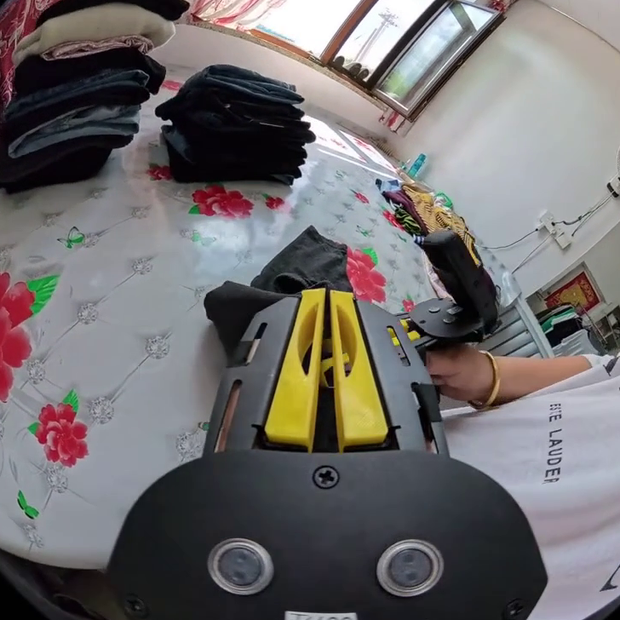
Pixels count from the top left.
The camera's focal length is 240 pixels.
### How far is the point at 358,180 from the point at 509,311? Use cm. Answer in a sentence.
The point at 358,180 and the point at 509,311 sit about 182.3 cm from each other.

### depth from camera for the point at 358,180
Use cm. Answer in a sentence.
The range from the camera to the point at 358,180 is 112.6 cm.

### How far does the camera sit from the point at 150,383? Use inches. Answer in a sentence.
Along the camera's viewing axis, the point at 150,383 is 11.3 in out.

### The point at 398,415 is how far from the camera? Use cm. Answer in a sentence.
The point at 398,415 appears at a camera distance of 6.7 cm.

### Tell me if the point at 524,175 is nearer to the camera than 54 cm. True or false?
false

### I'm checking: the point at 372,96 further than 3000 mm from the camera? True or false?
false

